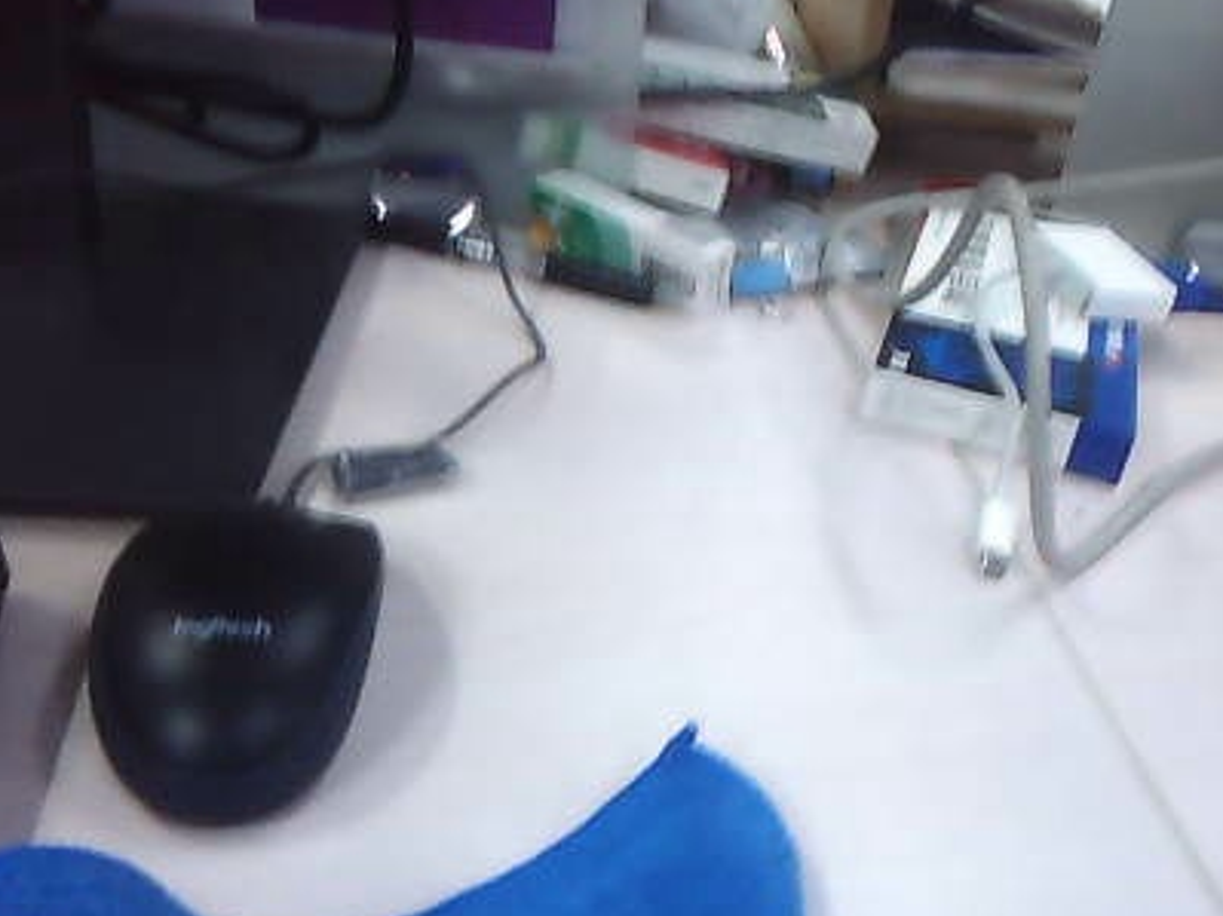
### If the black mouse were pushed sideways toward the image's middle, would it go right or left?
right

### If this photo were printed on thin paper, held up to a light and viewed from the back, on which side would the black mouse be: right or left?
right

